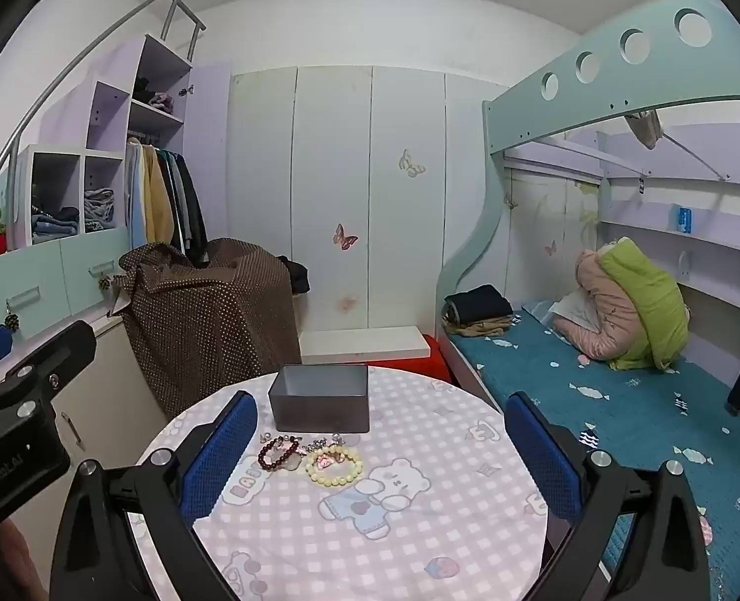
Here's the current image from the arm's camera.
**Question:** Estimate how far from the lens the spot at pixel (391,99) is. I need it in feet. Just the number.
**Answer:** 4.4

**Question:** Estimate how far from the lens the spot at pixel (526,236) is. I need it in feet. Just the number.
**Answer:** 5.2

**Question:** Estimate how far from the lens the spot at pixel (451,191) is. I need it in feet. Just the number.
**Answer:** 4.9

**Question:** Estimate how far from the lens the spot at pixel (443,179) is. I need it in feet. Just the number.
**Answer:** 4.9

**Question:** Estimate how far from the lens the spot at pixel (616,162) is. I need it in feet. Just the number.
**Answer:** 3.5

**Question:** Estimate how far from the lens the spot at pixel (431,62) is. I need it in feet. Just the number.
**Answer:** 4.2

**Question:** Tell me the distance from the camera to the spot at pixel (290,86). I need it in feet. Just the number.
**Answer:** 4.2

